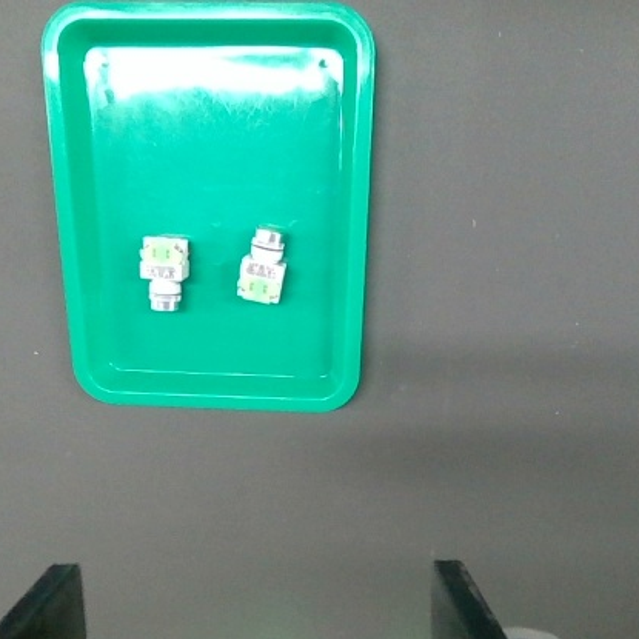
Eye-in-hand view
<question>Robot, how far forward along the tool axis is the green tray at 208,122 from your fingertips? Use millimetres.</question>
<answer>About 363 millimetres.</answer>
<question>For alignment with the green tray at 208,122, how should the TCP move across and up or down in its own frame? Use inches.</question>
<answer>The gripper should go 2.6 inches to the left and 9.7 inches up.</answer>
